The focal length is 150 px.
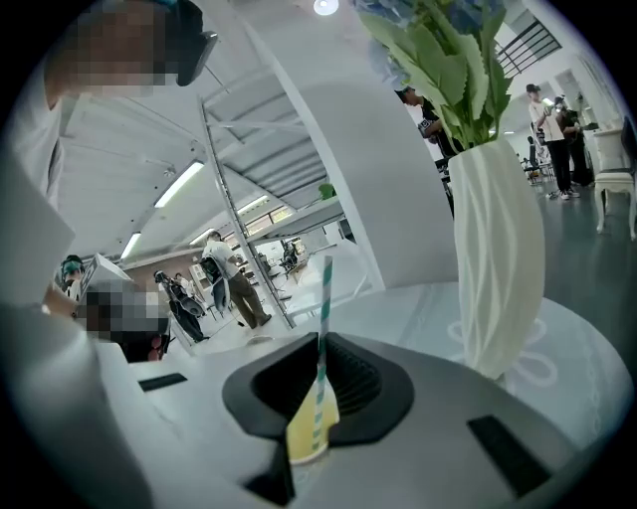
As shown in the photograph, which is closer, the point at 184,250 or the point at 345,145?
the point at 345,145

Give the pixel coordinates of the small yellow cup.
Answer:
[307, 433]

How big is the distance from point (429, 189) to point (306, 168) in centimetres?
101.8

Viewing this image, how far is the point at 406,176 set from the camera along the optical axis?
30.7cm

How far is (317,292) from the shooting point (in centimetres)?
86.7

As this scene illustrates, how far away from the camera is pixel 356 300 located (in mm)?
378

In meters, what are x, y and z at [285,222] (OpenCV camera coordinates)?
(-0.149, -0.144, 0.617)

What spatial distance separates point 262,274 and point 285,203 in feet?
4.294

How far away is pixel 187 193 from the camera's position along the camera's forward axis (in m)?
2.334

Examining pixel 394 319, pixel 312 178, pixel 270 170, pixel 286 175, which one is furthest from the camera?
pixel 312 178

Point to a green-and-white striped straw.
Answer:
(324, 298)

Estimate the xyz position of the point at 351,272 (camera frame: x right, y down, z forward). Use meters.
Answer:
(0.195, 0.105, 0.924)

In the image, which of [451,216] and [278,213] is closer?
[451,216]

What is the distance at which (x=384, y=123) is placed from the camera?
283 millimetres

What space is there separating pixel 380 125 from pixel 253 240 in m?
0.599

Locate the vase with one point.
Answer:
[495, 268]

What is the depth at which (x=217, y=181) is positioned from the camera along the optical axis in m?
0.537

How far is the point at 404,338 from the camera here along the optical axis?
0.666ft

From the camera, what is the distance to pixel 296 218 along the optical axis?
612 millimetres

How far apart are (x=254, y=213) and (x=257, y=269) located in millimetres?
4190
